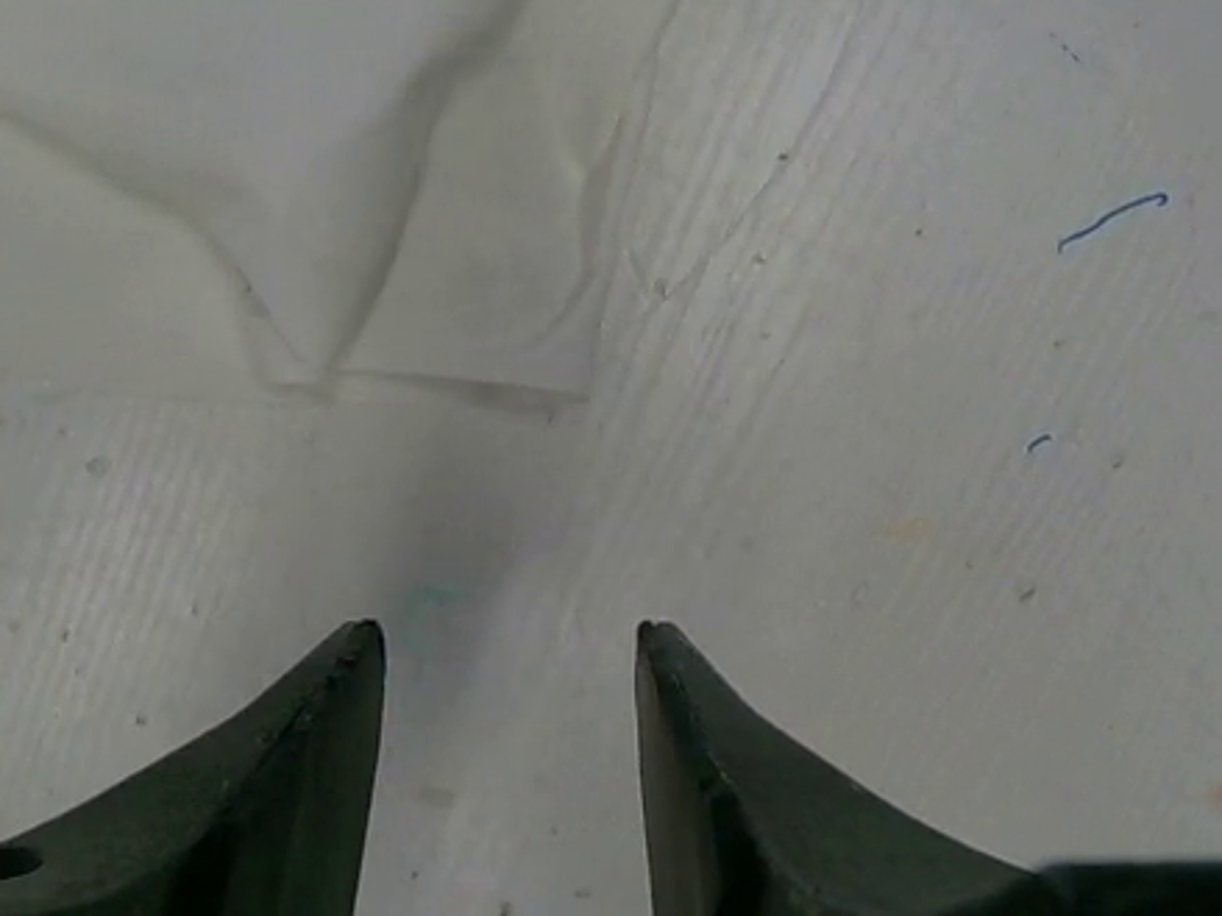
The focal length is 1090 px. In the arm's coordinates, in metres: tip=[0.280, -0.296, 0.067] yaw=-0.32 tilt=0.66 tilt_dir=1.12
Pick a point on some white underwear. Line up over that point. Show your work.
White underwear: pixel (221, 34)
Spot straight below the gripper: (494, 545)
Error right in the image ≈ -0.043 m
Error up in the image ≈ 0.087 m
Image right, in the arm's axes = (cos(yaw), sin(yaw)) = (cos(-0.32), sin(-0.32)) = (0.949, -0.315)
Image up, in the arm's axes = (-sin(yaw), cos(yaw)) = (0.315, 0.949)
Move = error right × image right + error up × image up = -0.043 × (0.949, -0.315) + 0.087 × (0.315, 0.949) = (-0.013, 0.096) m
New position = tip + move = (0.280, -0.296) + (-0.013, 0.096) = (0.267, -0.200) m
Length of the move = √((-0.013)² + 0.096²) = 0.097 m
Lined up to begin with (within 0.02 m)? 0.097 ≥ 0.02, so no
